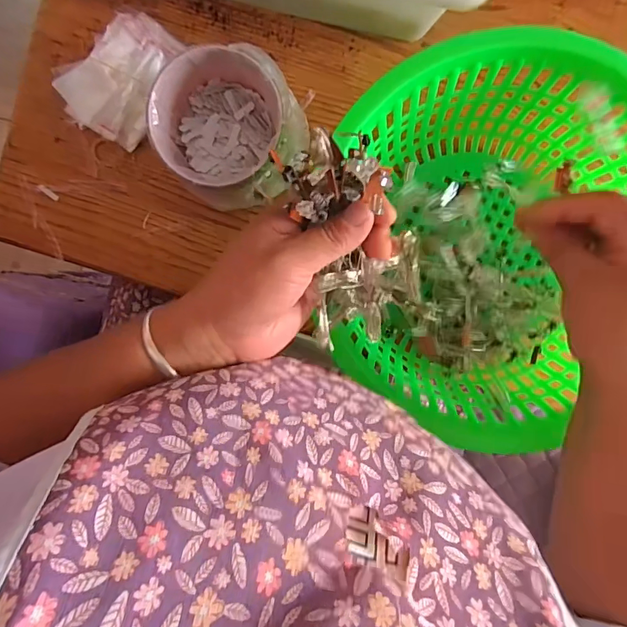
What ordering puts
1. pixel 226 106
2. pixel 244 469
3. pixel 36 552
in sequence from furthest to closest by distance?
pixel 226 106, pixel 244 469, pixel 36 552

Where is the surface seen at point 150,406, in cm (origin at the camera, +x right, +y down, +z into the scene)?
(-8.1, 4.6, 21.7)

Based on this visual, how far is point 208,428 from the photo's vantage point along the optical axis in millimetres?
211

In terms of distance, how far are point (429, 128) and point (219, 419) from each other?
1.138 ft

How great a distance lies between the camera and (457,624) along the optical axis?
18.6 centimetres

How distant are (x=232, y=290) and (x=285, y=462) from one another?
3.63 inches

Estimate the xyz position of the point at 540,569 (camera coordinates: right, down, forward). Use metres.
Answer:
(0.112, 0.126, 0.215)

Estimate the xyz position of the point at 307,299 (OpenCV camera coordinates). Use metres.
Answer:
(-0.004, -0.010, 0.288)

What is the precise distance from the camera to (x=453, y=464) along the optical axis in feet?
0.826

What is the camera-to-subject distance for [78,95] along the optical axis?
0.413m

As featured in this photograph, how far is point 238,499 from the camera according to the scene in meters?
0.191

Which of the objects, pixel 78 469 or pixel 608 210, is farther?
pixel 608 210

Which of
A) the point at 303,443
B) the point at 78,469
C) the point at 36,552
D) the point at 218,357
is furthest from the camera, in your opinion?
the point at 218,357

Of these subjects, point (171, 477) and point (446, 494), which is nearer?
point (171, 477)

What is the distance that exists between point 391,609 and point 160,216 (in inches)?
16.02

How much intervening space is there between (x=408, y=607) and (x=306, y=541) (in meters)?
0.048

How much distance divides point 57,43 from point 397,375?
1.548 feet

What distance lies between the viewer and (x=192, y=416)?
0.700ft

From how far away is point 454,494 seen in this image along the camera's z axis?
23.1 cm

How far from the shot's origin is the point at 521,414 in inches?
15.04

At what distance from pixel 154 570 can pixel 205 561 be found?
0.76 inches

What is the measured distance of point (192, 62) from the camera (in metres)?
0.366

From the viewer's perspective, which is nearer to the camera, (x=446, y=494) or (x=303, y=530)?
(x=303, y=530)
